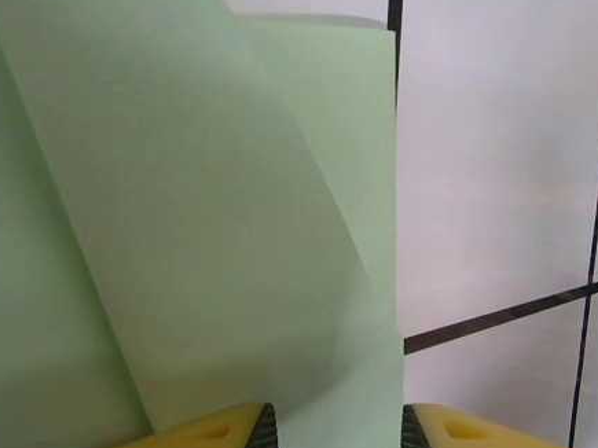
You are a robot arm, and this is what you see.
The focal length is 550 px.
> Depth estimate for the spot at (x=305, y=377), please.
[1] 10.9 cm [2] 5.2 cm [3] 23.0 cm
1
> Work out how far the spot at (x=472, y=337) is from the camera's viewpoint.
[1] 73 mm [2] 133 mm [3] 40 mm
2
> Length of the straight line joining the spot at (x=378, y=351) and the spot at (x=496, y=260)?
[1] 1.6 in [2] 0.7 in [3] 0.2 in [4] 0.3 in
1
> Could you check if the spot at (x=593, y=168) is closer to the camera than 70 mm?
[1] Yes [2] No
2
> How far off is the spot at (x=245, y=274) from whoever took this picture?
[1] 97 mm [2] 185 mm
1
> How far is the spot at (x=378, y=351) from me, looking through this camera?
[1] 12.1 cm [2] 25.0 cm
1
